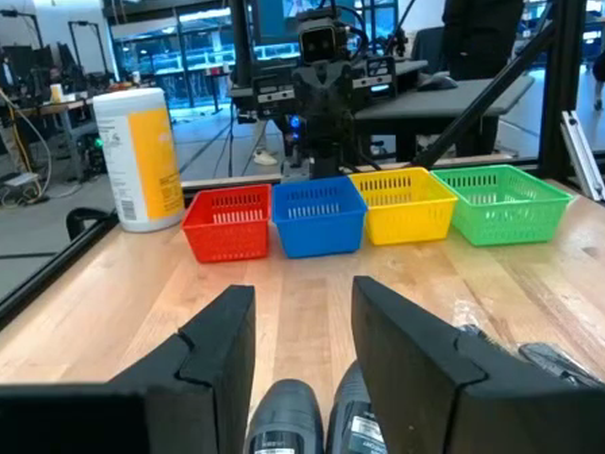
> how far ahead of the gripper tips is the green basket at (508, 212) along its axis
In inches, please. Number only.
13.7
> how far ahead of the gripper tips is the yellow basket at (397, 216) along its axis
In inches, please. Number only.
15.4
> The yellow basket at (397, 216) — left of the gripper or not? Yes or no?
No
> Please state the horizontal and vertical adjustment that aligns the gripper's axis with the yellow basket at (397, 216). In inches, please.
right by 6.0 / down by 4.8
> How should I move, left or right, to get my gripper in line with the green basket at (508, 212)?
right
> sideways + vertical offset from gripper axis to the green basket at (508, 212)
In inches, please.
right by 10.2 / down by 4.0
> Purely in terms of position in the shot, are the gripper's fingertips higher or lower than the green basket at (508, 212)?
Lower
